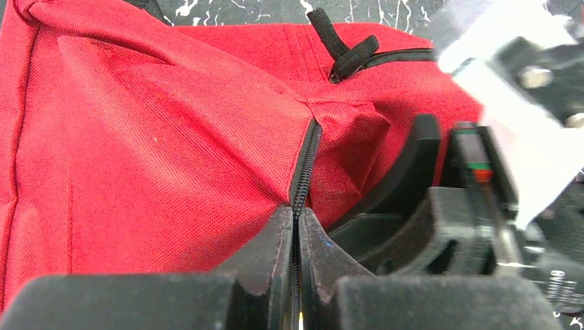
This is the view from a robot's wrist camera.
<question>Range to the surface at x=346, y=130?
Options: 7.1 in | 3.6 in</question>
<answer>7.1 in</answer>
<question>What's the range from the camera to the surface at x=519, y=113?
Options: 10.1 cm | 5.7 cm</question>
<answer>10.1 cm</answer>
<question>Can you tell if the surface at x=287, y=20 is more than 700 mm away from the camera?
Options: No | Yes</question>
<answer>No</answer>
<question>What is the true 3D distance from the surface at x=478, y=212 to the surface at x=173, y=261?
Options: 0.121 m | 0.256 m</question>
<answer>0.121 m</answer>
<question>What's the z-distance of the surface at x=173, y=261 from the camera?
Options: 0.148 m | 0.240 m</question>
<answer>0.148 m</answer>
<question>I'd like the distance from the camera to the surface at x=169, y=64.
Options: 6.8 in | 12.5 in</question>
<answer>6.8 in</answer>
